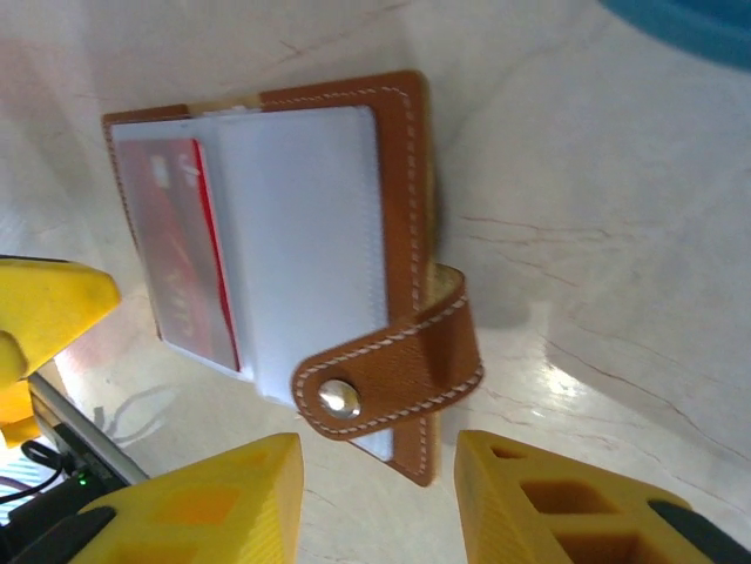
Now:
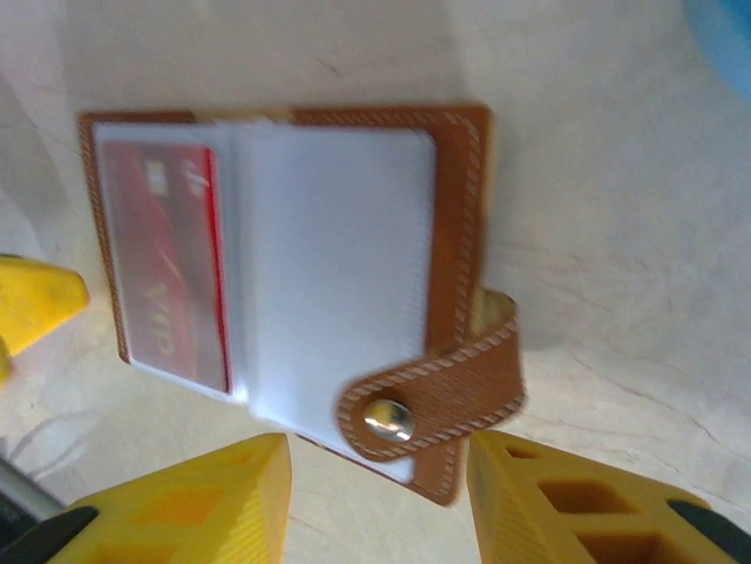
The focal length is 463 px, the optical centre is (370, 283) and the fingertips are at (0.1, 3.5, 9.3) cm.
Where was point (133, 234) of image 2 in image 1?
[151, 226]
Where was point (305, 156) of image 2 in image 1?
[270, 141]
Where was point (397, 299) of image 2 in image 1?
[356, 276]
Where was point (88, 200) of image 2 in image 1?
[119, 196]
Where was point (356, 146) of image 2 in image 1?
[310, 126]
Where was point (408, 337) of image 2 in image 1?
[370, 314]
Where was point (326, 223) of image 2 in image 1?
[293, 205]
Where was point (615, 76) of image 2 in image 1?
[556, 22]
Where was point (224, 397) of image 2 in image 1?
[237, 375]
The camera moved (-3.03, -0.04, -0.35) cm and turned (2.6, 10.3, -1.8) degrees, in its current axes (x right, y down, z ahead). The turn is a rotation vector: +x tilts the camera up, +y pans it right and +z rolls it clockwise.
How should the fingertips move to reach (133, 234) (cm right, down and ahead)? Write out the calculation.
Same point in image 1: (151, 226)
Lens distortion: small
Corrected for the turn = (151, 226) rotated by (-2.6, -10.3, 1.8) degrees = (42, 233)
Parallax in x = 42 − 133 = -91 px
Pixels from centre = 42 − 370 = -328 px
Depth = (focal length × move right − pixels from centre × move ahead) ÷ parallax = (463 × (-3.03) − (-328) × (-0.35)) ÷ (-91) = (-1402.89 − 114.8) ÷ (-91) = -1517.69 ÷ (-91) = 16.7 cm
Right of the camera = (x − centre x) × depth ÷ focal length = (133 − 370) × 16.7 ÷ 463 = -8.5 cm
Down from the camera = (y − centre y) × depth ÷ focal length = (234 − 283) × 16.7 ÷ 463 = -1.8 cm
From the fingertips = (right, down, depth) − fingertips = (-8.5, -1.8, 16.7) − (0.1, 3.5, 9.3) = (-8.6, -5.3, 7.4) cm
Would the fingertips close on that exact spot? no
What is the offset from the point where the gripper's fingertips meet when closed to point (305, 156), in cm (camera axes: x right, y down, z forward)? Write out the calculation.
Same point in image 1: (270, 141)
Lens distortion: small
Corrected for the turn = (270, 141) rotated by (-2.6, -10.3, 1.8) degrees = (185, 152)
Parallax in x = 185 − 305 = -120 px
Pixels from centre = 185 − 370 = -185 px
Depth = (focal length × move right − pixels from centre × move ahead) ÷ parallax = (463 × (-3.03) − (-185) × (-0.35)) ÷ (-120) = (-1402.89 − 64.75) ÷ (-120) = -1467.64 ÷ (-120) = 12.2 cm
Right of the camera = (x − centre x) × depth ÷ focal length = (305 − 370) × 12.2 ÷ 463 = -1.7 cm
Down from the camera = (y − centre y) × depth ÷ focal length = (156 − 283) × 12.2 ÷ 463 = -3.3 cm
From the fingertips = (right, down, depth) − fingertips = (-1.7, -3.3, 12.2) − (0.1, 3.5, 9.3) = (-1.8, -6.8, 2.9) cm
Would the fingertips close on that exact spot? no
